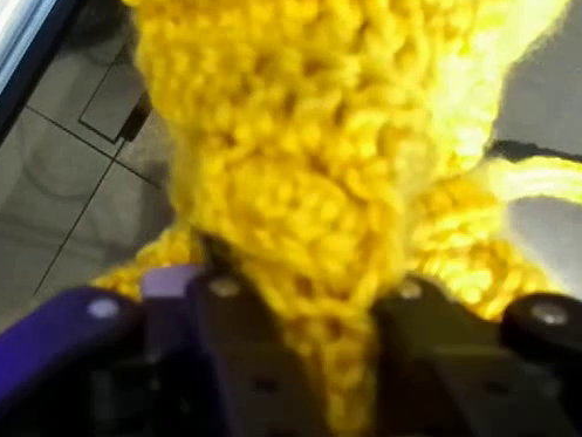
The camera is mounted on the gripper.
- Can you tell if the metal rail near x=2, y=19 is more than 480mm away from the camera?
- no
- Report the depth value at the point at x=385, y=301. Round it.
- Roughly 13cm.
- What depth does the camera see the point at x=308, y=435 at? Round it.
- That's 9cm.
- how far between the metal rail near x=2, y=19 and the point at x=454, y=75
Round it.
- Close to 19cm.
